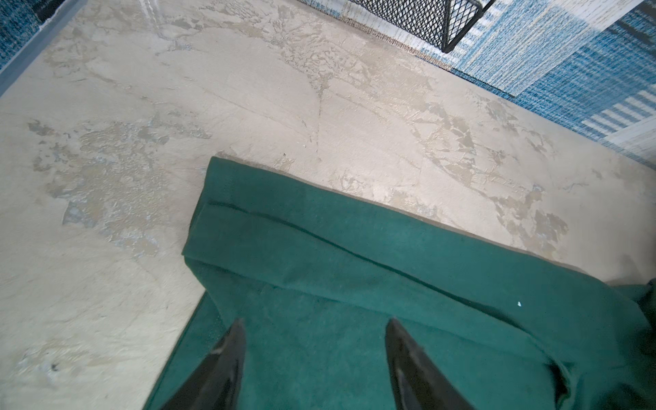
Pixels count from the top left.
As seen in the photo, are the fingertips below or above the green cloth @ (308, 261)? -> below
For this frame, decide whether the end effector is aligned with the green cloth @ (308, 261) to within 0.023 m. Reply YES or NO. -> NO
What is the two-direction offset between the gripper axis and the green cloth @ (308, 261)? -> left 0.004 m; down 0.053 m
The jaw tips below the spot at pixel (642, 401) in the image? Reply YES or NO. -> NO
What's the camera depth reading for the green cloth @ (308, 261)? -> 0.208 m
